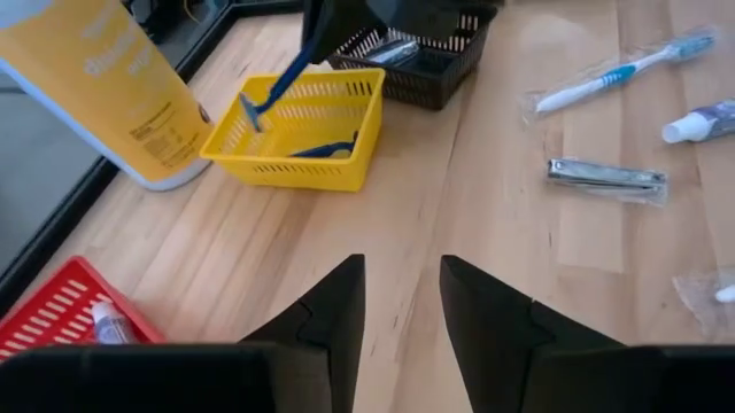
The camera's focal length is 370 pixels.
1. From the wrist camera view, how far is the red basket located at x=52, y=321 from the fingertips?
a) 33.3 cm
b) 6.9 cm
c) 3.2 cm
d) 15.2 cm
a
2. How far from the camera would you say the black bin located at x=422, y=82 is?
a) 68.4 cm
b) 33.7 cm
b
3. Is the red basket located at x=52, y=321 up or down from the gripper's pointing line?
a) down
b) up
a
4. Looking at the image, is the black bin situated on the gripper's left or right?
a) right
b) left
a
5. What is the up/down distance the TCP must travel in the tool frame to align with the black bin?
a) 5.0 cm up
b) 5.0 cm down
a
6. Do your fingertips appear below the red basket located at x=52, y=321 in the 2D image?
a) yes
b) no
b
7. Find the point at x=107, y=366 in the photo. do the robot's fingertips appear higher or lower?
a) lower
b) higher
b
